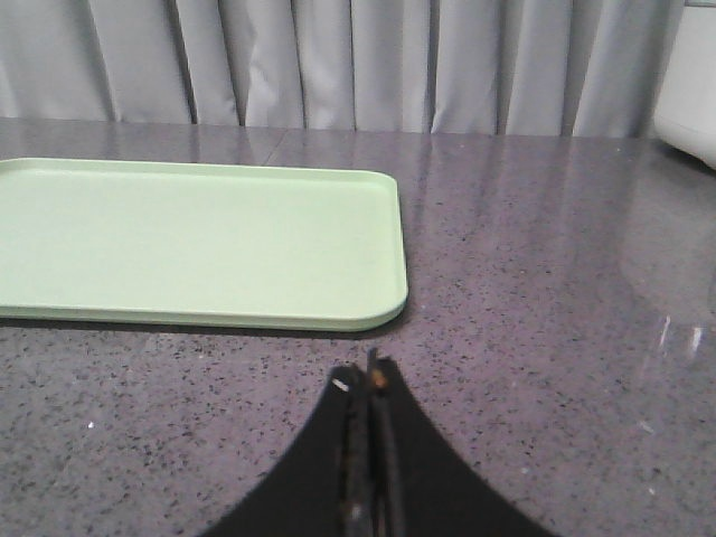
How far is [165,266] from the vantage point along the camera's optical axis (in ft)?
1.17

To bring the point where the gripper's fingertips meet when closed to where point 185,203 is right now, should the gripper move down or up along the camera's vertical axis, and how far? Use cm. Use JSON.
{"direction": "up", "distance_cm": 7.6}

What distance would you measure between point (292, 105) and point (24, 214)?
15.40 inches

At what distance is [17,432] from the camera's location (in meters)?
0.23

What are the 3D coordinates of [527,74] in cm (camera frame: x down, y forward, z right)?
(-22.6, 69.1, 21.6)

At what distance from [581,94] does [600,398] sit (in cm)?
55.4

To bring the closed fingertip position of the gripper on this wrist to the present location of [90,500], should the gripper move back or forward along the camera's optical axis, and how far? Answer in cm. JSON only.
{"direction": "forward", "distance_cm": 8.3}

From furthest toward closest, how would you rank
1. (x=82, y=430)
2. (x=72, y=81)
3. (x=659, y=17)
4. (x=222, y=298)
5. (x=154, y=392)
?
1. (x=72, y=81)
2. (x=659, y=17)
3. (x=222, y=298)
4. (x=154, y=392)
5. (x=82, y=430)

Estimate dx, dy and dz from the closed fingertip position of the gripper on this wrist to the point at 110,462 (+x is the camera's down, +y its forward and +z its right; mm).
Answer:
(48, 99, -98)

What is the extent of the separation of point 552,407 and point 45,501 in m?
0.21

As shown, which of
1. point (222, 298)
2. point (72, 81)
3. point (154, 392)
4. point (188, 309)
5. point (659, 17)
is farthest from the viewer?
point (72, 81)

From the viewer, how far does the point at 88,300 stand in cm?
31.7

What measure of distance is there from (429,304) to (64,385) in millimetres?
194

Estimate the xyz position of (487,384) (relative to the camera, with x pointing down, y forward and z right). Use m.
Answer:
(0.061, 0.262, 0.063)

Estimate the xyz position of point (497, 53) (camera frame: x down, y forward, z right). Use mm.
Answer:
(-249, 682, 176)

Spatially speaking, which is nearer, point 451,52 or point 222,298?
point 222,298

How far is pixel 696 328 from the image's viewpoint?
31.1 cm

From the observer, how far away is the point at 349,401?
0.312ft

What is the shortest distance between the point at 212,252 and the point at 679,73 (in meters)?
0.53

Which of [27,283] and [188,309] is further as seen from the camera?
[27,283]

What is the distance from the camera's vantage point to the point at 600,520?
0.645 ft

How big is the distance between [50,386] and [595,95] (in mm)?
681

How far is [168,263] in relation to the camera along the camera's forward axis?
360mm

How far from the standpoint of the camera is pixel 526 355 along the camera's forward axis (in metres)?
0.28

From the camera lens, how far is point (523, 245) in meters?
0.41

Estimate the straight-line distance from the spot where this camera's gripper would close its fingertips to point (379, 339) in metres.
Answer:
0.18
